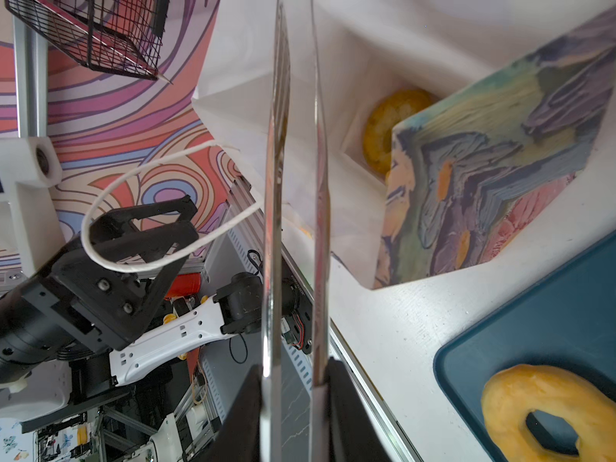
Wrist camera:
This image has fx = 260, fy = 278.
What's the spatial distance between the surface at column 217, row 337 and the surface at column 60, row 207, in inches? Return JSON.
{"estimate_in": 14.9}
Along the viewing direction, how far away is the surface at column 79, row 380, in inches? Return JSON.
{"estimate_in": 14.5}
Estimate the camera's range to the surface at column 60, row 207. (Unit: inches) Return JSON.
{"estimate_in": 17.8}
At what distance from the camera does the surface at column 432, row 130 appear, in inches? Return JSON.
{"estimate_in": 3.7}
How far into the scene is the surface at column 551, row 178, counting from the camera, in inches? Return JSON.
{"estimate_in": 7.6}
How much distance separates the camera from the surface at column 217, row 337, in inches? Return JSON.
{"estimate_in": 15.2}
